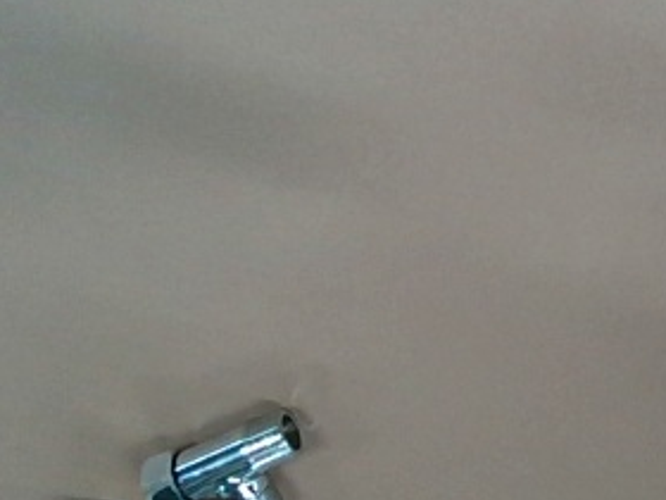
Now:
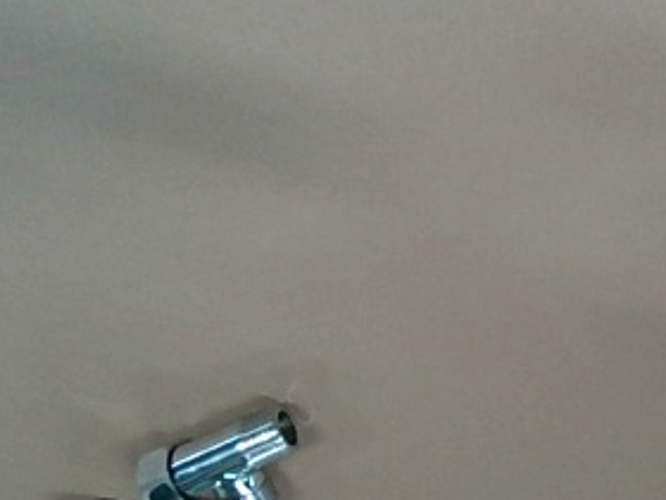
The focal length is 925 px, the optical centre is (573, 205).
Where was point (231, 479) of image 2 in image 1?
[235, 483]
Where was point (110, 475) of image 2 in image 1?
[114, 478]
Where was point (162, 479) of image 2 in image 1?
[166, 483]
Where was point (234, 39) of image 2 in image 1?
[240, 44]
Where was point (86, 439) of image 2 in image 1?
[90, 442]
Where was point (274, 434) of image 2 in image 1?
[278, 438]
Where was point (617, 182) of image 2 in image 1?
[621, 188]
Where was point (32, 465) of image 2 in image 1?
[36, 468]
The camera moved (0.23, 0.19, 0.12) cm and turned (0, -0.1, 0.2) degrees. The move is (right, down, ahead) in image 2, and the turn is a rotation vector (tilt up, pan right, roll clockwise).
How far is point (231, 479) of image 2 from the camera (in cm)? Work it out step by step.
Same point in image 1: (235, 483)
Lens distortion: small
With the camera's turn undone = (235, 483) rotated by (0, 0.1, -0.2) degrees = (238, 484)
Parallax in x = 238 - 231 = 7 px, too small to triangulate
Estimated depth ≈ 34.7 cm
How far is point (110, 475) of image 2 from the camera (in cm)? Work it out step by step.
Same point in image 1: (114, 478)
Lens distortion: small
With the camera's turn undone = (114, 478) rotated by (0, 0.1, -0.2) degrees = (117, 479)
Parallax in x = 117 - 110 = 7 px, too small to triangulate
Estimated depth ≈ 36.4 cm
